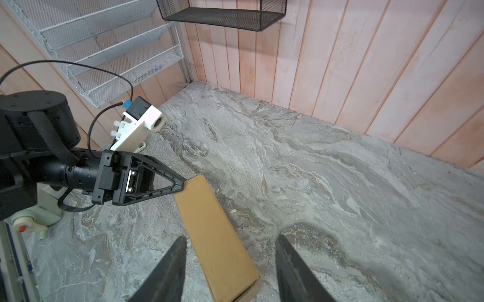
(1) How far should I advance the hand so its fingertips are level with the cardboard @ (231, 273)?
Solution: 1.7 inches
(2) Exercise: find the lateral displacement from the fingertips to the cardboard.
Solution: Left 0.1 inches
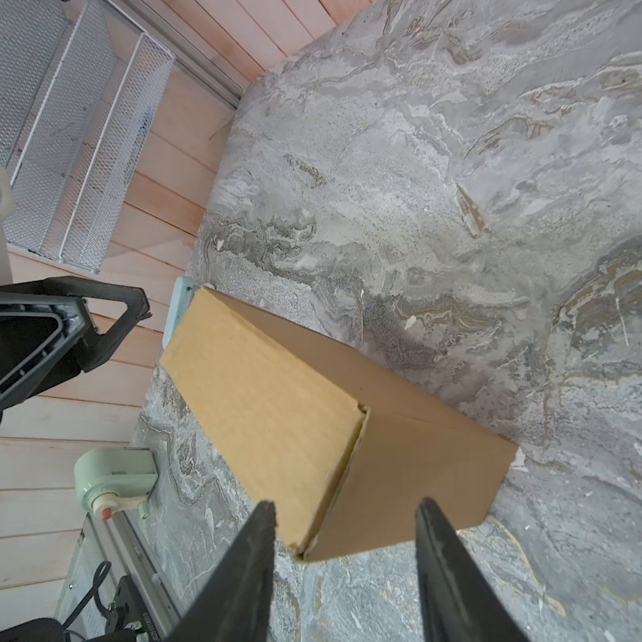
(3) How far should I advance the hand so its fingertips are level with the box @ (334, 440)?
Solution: 1.1 inches
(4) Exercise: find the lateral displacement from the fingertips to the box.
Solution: Left 0.2 inches
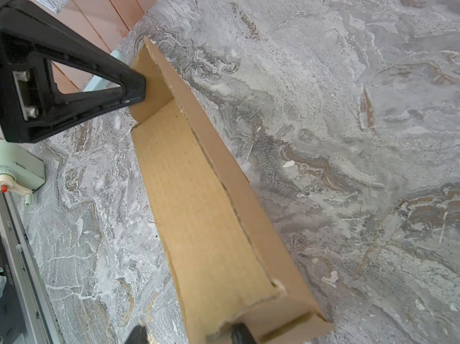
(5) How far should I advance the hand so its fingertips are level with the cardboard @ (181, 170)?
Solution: 3.0 inches
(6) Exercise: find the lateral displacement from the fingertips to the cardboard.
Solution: Left 0.3 inches
